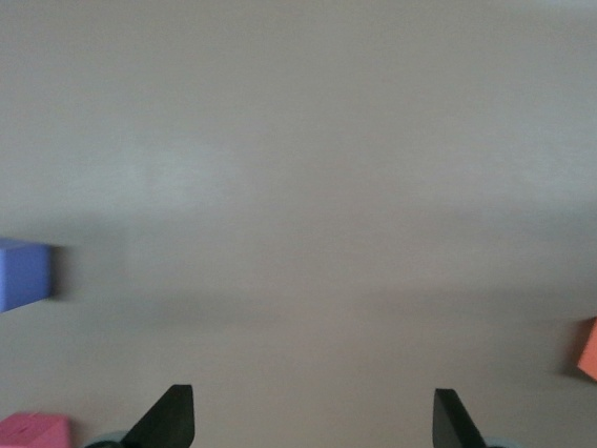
Left or right: in which direction does the purple-blue cube at (24,260) need to move to be horizontally centred, with the camera kept still?
=> right
Which lateral direction in the image, right or left, should the red-pink cube at (36,435) be shifted to align with the gripper?
=> right
The purple-blue cube at (24,260) won't move. To reach it, does the red-pink cube at (36,435) go up or down in the image?
=> up
